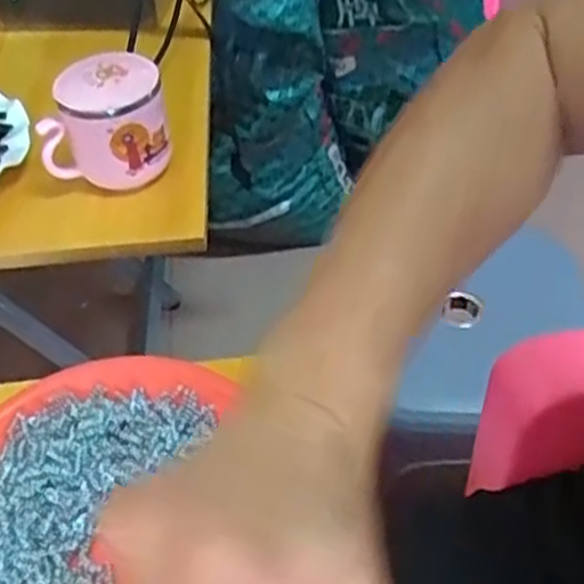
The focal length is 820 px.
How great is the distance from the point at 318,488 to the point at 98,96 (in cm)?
41.1

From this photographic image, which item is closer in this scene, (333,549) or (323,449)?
(333,549)

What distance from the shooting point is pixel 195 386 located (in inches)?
18.88

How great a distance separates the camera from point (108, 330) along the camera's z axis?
4.115 ft

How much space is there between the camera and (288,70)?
106.0 cm

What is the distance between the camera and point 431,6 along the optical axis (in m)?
1.12

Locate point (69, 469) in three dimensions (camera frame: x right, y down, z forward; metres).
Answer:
(-0.122, 0.097, 0.451)

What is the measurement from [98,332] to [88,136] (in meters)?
0.70

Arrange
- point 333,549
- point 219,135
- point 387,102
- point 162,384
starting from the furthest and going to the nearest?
point 387,102
point 219,135
point 162,384
point 333,549

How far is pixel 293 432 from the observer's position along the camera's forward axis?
270 millimetres

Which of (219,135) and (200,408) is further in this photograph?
(219,135)

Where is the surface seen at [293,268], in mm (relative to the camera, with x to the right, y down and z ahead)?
(2, -37, 1271)

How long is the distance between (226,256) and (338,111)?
0.913 ft

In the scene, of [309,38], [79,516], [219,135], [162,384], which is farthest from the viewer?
[219,135]

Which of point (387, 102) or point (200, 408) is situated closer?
point (200, 408)

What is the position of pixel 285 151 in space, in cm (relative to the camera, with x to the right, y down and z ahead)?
(-0.9, -20.1, 116.2)

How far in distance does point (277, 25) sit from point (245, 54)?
0.294 feet

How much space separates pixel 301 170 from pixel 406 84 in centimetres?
20.3

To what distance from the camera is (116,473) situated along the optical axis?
0.45 m

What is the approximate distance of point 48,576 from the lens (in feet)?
1.37

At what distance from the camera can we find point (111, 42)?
801 millimetres

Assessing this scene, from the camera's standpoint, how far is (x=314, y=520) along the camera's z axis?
0.25 meters

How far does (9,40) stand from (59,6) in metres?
0.06
